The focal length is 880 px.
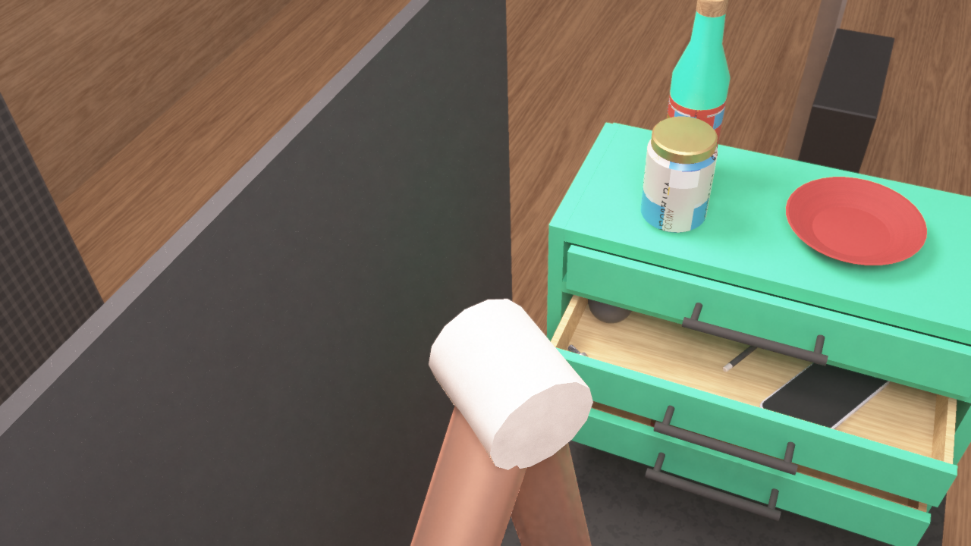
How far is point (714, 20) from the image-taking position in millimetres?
877

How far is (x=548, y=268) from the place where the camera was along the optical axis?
103.0 centimetres

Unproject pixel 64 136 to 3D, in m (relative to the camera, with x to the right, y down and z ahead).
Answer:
(-1.449, -0.469, 3.043)

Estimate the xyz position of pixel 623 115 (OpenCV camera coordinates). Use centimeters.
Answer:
(52.6, -59.8, 335.5)

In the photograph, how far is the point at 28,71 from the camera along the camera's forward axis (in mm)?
2837

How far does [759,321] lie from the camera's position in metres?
0.938

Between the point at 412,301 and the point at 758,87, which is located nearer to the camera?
the point at 412,301

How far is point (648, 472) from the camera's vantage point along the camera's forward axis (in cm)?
99.3

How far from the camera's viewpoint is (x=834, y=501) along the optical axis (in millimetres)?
949

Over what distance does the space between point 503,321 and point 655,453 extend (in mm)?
494

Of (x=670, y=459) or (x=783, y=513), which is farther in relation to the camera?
(x=783, y=513)

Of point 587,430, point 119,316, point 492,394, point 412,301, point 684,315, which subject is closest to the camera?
point 492,394

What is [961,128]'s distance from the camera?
10.566 ft

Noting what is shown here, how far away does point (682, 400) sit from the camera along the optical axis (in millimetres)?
946

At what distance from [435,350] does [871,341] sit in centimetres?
51.5

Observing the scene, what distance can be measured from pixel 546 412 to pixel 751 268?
17.21 inches

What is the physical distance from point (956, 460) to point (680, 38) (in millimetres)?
3031

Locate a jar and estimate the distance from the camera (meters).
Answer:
(679, 174), 0.905 meters
